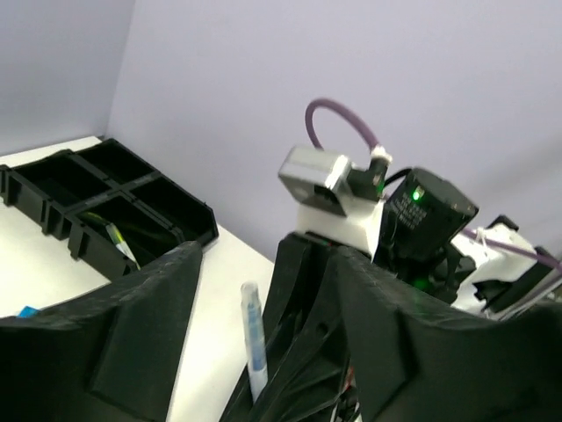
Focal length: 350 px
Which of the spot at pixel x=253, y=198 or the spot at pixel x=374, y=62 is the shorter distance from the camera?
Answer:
the spot at pixel x=374, y=62
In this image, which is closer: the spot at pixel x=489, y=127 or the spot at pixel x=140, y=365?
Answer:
the spot at pixel x=140, y=365
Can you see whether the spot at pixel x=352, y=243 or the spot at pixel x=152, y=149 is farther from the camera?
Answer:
the spot at pixel x=152, y=149
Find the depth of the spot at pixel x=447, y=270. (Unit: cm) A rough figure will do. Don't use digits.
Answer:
thirty-two centimetres
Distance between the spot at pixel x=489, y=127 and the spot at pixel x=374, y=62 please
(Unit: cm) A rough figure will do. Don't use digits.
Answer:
twenty-three centimetres
